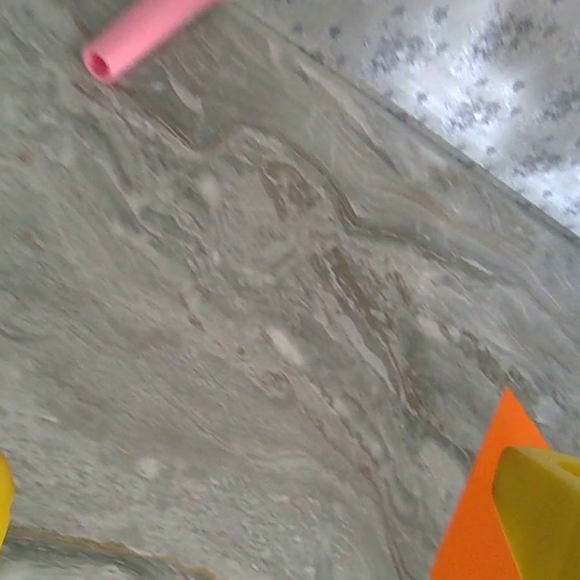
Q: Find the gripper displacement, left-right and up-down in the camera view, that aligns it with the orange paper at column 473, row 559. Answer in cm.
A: 16.3 centimeters to the right / 24.9 centimeters down
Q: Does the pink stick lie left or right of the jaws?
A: left
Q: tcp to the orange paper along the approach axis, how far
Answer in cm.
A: around 16.2 centimeters
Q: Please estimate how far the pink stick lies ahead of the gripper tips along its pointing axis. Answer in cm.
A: around 26.3 centimeters
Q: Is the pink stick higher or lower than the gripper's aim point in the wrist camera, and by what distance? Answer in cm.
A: 9.5 centimeters up
